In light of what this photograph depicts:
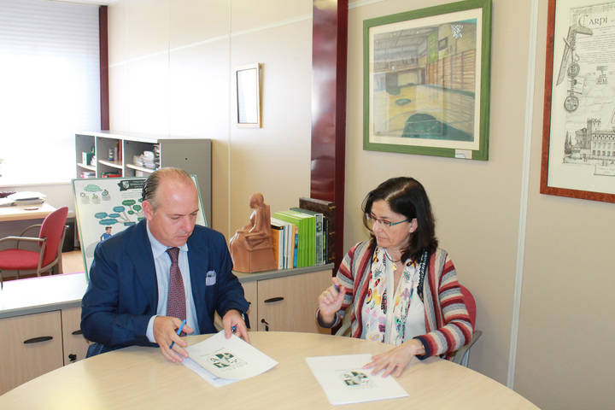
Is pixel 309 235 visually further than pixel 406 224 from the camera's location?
Yes

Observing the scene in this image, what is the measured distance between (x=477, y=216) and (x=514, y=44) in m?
0.86

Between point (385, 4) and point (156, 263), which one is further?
point (385, 4)

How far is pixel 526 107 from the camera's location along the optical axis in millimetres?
2570

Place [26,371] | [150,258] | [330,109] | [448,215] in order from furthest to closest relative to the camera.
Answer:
1. [330,109]
2. [448,215]
3. [26,371]
4. [150,258]

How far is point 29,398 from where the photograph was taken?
164 centimetres

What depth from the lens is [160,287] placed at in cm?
220

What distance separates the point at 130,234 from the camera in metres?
2.19

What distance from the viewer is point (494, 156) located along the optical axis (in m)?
2.73

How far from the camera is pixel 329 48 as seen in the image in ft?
11.7

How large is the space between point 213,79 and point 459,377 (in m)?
3.91

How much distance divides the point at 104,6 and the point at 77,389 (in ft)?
23.9

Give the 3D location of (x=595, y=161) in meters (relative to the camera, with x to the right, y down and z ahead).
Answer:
(1.20, -0.18, 2.31)

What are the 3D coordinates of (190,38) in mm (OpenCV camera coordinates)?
(-1144, -1638, 5426)

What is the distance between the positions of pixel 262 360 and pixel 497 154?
1.56 meters

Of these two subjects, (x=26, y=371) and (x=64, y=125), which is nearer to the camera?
(x=26, y=371)

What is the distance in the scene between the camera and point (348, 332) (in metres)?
3.54

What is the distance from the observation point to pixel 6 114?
7285 millimetres

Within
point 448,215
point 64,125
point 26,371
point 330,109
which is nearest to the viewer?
point 26,371

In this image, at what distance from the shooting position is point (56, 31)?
24.7 feet

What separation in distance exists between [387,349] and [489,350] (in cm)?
105

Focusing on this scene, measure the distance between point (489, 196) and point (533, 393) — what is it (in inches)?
38.3

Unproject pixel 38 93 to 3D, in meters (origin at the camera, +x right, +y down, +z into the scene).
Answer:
(-3.64, -1.51, 7.47)
